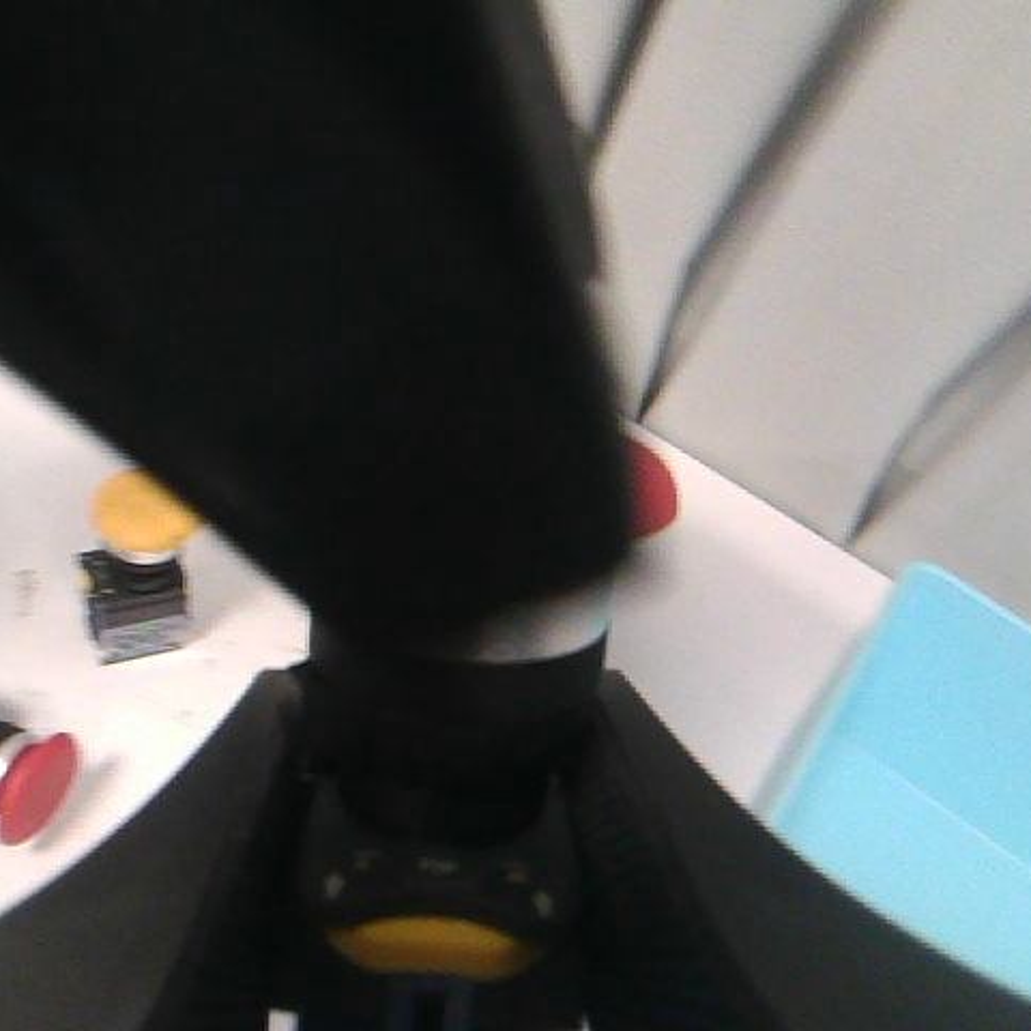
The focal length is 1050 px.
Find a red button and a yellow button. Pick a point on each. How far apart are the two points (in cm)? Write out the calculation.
Red button: pixel (37, 782), depth ≈ 34.4 cm
Yellow button: pixel (136, 514), depth ≈ 37.2 cm
Offset in the image plane ≈ 8.9 cm
Depth offset = 37.2 − 34.4 = 2.8 cm
Total distance = √(offset in the image plane² + depth offset²) = √(8.9² + 2.8²) = 9.3 cm
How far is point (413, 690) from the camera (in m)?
0.090
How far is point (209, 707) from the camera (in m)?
0.418
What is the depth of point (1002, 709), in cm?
42.5
